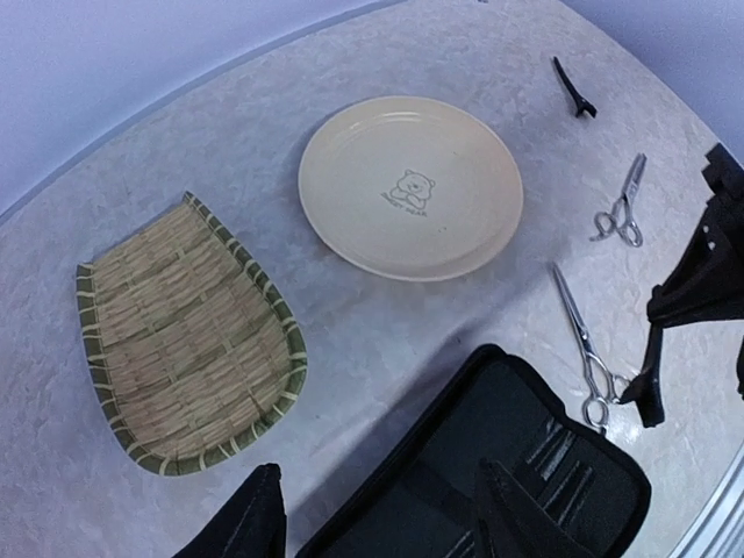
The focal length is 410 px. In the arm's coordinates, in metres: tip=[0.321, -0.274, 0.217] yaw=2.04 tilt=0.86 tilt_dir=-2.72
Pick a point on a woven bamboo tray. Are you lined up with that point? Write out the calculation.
Woven bamboo tray: at (194, 345)
Going straight down, the gripper lands at: (362, 458)
Offset right in the picture ≈ -0.135 m
Offset up in the picture ≈ 0.084 m
Picture right, in the arm's axes = (cos(yaw), sin(yaw)) = (cos(2.04), sin(2.04)) = (-0.452, 0.892)
Picture up, in the arm's axes = (-sin(yaw), cos(yaw)) = (-0.892, -0.452)
Move = offset right * picture right + offset up * picture up = -0.135 * (-0.452, 0.892) + 0.084 * (-0.892, -0.452) = (-0.014, -0.158) m
Target = tip + move = (0.321, -0.274) + (-0.014, -0.158) = (0.307, -0.432) m
Distance to move = sqrt((-0.014)^2 + (-0.158)^2) = 0.159 m
Lined up (within 0.02 m)? 0.159 >= 0.02, so no
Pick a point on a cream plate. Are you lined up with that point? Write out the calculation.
Cream plate: at (412, 185)
Going straight down, the gripper lands at: (362, 458)
Offset right in the picture ≈ 0.048 m
Offset up in the picture ≈ 0.234 m
Picture right, in the arm's axes = (cos(yaw), sin(yaw)) = (cos(2.04), sin(2.04)) = (-0.452, 0.892)
Picture up, in the arm's axes = (-sin(yaw), cos(yaw)) = (-0.892, -0.452)
Move = offset right * picture right + offset up * picture up = 0.048 * (-0.452, 0.892) + 0.234 * (-0.892, -0.452) = (-0.230, -0.063) m
Target = tip + move = (0.321, -0.274) + (-0.230, -0.063) = (0.091, -0.337) m
Distance to move = sqrt((-0.230)^2 + (-0.063)^2) = 0.238 m
Lined up (within 0.02 m)? 0.238 >= 0.02, so no
